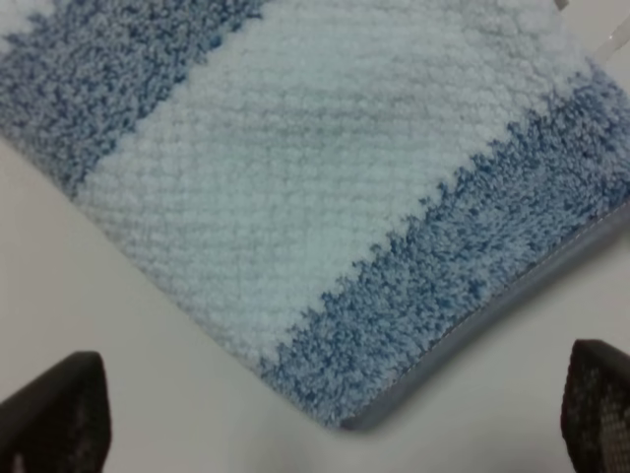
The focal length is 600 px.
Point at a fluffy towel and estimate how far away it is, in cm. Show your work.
Location: (333, 176)
Opposite edges: (85, 213), (611, 213)
Size in the image = 611 − 85 = 526 px
Real size ≈ 18.4 cm
Depth = focal length × real size / size in the image = 600 × 18.4 / 526 = 21.0 cm
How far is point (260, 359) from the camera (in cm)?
21.1
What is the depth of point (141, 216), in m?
0.208
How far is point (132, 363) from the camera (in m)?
0.252
